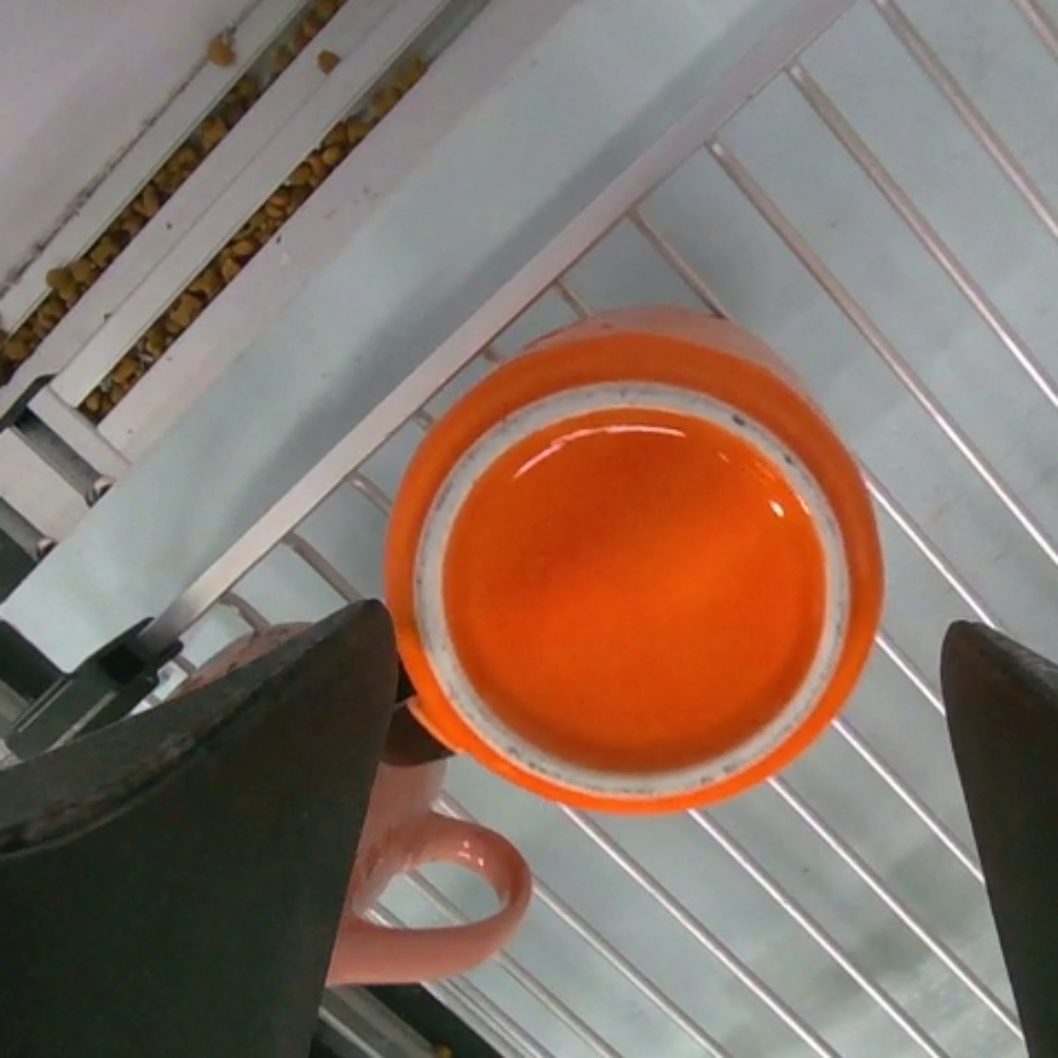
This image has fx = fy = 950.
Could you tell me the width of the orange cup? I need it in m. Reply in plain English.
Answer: It's about 0.078 m across.
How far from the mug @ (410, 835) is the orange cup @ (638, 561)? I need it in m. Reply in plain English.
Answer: Roughly 0.106 m in a straight line.
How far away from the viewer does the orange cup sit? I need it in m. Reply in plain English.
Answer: Looks like 0.153 m.
